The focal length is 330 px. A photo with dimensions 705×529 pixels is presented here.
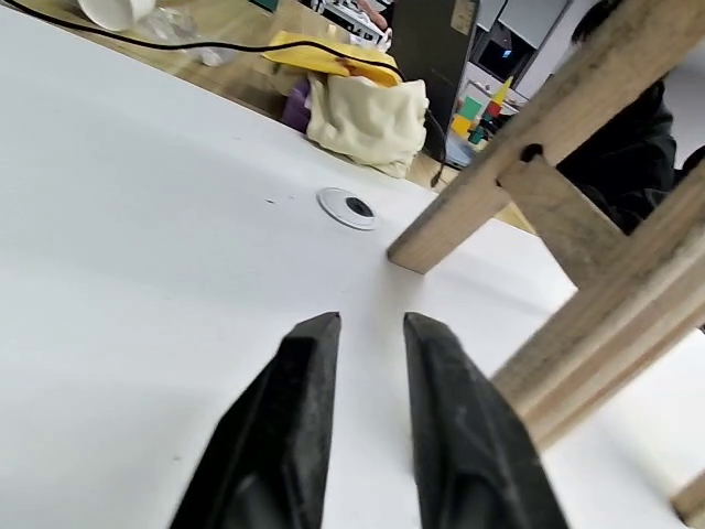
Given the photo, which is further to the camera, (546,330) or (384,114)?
(384,114)

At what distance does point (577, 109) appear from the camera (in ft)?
0.601

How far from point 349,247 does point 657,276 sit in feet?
0.594

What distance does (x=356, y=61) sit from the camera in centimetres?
37.4

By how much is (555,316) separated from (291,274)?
0.143 meters

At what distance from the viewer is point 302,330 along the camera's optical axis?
81mm

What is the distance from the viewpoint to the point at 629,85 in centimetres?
17.1

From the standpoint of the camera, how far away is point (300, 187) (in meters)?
0.285

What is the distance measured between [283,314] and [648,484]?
10.59 inches

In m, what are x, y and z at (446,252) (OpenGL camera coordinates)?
(0.067, 0.029, -0.264)

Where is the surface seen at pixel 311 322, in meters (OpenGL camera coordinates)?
(-0.013, -0.009, -0.087)

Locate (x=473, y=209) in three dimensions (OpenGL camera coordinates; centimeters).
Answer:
(7.8, 5.7, -23.6)

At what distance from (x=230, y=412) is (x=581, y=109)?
22.4 cm

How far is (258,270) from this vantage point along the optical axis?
19.5 centimetres

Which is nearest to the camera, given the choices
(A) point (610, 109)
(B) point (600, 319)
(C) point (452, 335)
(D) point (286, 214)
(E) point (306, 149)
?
(C) point (452, 335)

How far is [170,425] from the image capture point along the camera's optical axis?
0.394 ft

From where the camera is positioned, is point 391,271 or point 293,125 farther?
point 293,125

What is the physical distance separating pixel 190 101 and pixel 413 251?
0.791ft

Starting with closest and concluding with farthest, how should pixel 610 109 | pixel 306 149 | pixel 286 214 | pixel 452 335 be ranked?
1. pixel 452 335
2. pixel 610 109
3. pixel 286 214
4. pixel 306 149

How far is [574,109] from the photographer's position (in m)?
0.183

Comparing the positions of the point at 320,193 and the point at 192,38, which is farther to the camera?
the point at 192,38

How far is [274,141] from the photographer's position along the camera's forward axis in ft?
1.065

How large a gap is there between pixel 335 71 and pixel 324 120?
0.176 feet
